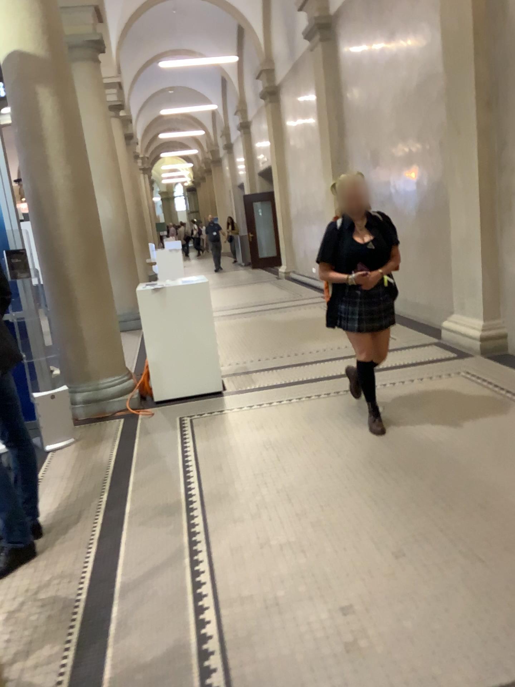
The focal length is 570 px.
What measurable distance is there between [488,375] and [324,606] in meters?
2.99

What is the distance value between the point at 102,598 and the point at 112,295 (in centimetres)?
297

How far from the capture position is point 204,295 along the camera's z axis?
4781 mm

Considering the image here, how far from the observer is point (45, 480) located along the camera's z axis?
353 cm

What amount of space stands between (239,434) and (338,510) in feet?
4.31

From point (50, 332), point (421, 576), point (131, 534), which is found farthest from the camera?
point (50, 332)

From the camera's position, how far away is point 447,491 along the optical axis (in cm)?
286

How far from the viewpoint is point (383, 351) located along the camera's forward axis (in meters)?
3.83

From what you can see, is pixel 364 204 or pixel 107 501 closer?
pixel 107 501

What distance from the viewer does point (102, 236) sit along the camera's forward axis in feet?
15.7

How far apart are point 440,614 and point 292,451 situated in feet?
5.38

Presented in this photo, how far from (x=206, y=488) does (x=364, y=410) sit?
147cm

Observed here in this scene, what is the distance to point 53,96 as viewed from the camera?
4305 mm

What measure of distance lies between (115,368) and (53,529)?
211cm

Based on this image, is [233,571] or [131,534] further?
[131,534]

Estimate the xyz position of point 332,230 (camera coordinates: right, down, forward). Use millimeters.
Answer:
(477, -713, 3652)

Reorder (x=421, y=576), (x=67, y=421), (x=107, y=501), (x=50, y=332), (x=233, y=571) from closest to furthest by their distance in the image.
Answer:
(x=421, y=576) → (x=233, y=571) → (x=107, y=501) → (x=67, y=421) → (x=50, y=332)

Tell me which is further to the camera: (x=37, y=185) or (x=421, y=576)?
(x=37, y=185)

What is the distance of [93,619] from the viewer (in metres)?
2.21

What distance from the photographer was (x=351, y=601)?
216 centimetres

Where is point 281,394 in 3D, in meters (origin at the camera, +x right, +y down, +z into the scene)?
(0.19, 0.44, 4.73)

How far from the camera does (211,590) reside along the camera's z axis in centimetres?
231

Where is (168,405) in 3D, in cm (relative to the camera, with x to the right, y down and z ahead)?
(-76, 54, 482)
